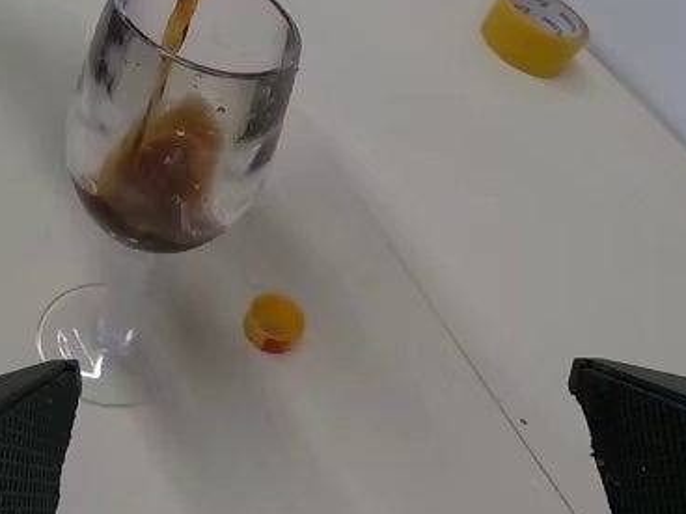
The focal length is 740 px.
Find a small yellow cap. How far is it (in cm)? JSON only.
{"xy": [274, 323], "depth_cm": 37.1}
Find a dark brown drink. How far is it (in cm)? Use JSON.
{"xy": [189, 8], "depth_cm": 23.9}
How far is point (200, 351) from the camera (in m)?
0.360
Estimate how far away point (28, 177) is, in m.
0.391
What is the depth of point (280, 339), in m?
0.365
